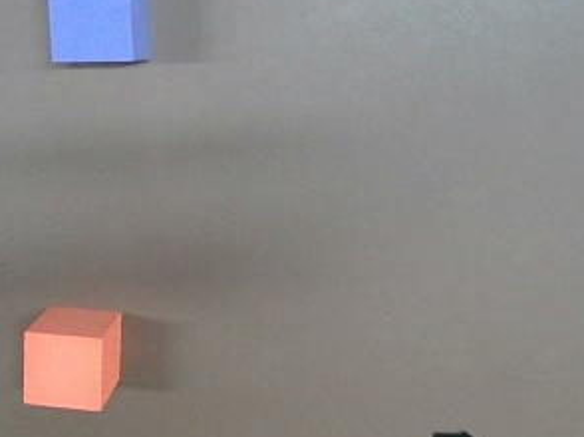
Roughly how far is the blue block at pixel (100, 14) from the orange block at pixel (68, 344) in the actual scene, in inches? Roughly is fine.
10

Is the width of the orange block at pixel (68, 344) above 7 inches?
nope

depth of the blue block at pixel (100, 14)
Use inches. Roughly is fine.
21

